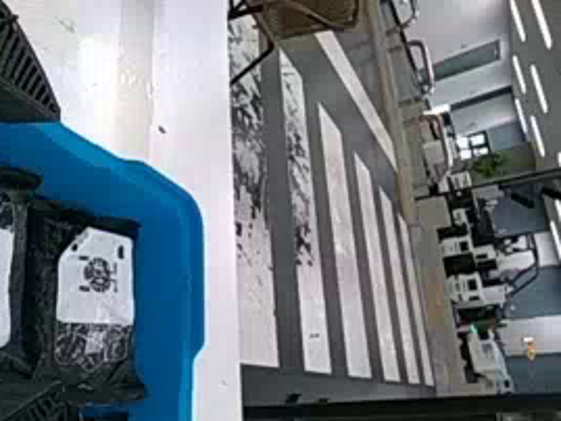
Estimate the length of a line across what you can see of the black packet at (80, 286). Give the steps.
Real size ~ 12.8 cm
Edge pixels: (77, 211), (86, 398)
Size in pixels = sqrt((86 - 77)**2 + (398 - 211)**2) = 187 px
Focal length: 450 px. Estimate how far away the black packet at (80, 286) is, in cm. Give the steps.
Distance = focal length * real size / size in pixels = 450 * 12.8 / 187 = 30.8 cm
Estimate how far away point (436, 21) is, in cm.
674.7
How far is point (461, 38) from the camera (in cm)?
667.0
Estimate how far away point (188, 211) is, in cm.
35.9
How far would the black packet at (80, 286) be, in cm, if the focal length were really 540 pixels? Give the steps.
Distance = focal length * real size / size in pixels = 540 * 12.8 / 187 = 37.0 cm
